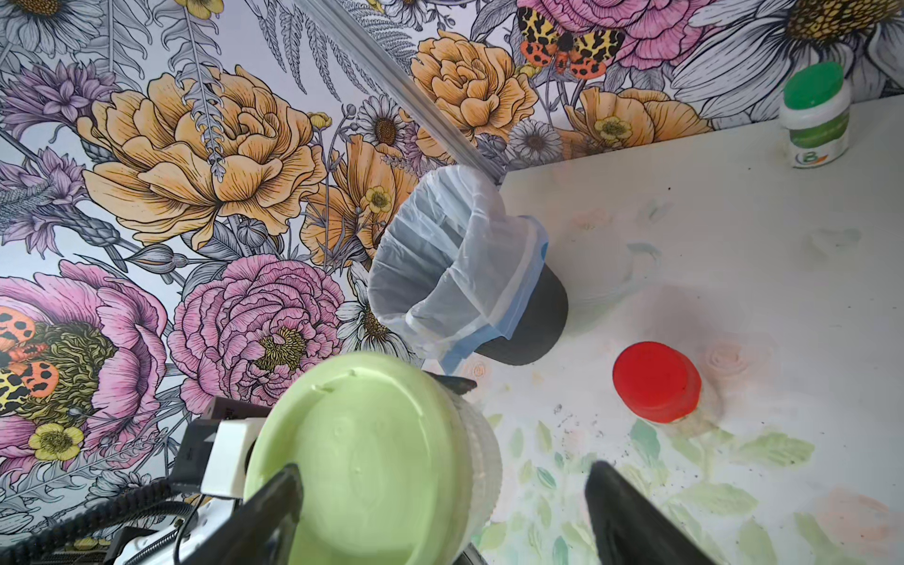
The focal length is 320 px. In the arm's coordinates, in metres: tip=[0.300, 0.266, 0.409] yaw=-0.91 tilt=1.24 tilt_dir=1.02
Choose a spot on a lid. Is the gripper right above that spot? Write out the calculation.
Lid: pixel (373, 450)
Going straight down, the gripper lands at: (445, 476)
Offset right in the picture ≈ -0.027 m
Offset up in the picture ≈ 0.009 m
Picture right, in the arm's axes = (cos(yaw), sin(yaw)) = (cos(-0.91), sin(-0.91)) = (0.614, -0.790)
Picture up, in the arm's axes = (-sin(yaw), cos(yaw)) = (0.790, 0.614)
Move = offset right · picture right + offset up · picture up = -0.027 · (0.614, -0.790) + 0.009 · (0.790, 0.614) = (-0.009, 0.027) m
Goal = tip + move = (0.300, 0.266) + (-0.009, 0.027) = (0.291, 0.293) m
Distance to move = √((-0.009)² + 0.027²) = 0.028 m
Lined up (within 0.02 m)? 0.028 ≥ 0.02, so no
